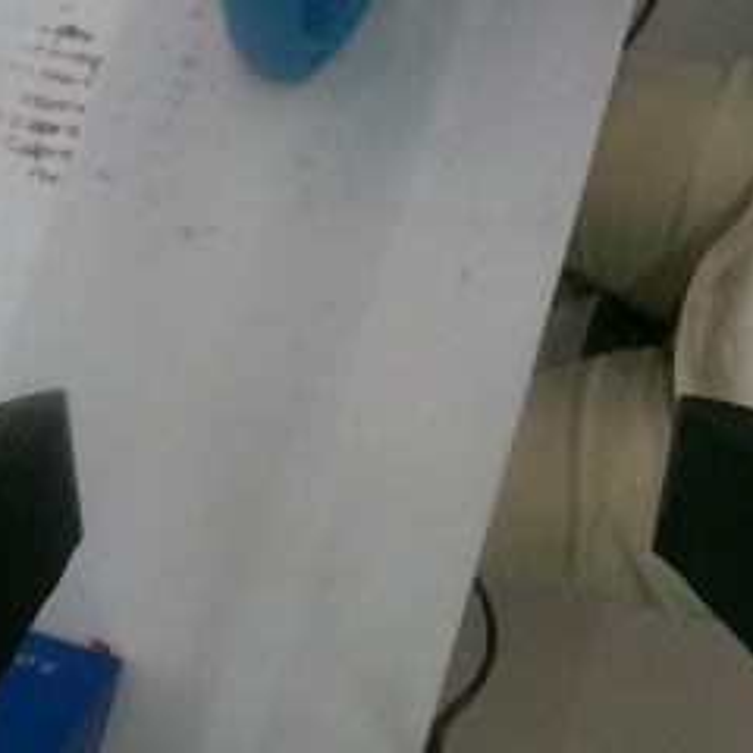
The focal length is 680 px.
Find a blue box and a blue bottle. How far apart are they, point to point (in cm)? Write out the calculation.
Blue box: pixel (45, 713), depth ~ 24.7 cm
Blue bottle: pixel (296, 51), depth ~ 28.0 cm
Difference across the image ~ 27.3 cm
Depth difference = 28.0 - 24.7 = 3.3 cm
Total distance = sqrt(difference across the image**2 + depth difference**2) = sqrt(27.3**2 + 3.3**2) = 27.5 cm
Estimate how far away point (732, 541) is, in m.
0.080
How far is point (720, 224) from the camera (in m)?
0.426
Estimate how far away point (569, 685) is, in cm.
88.0
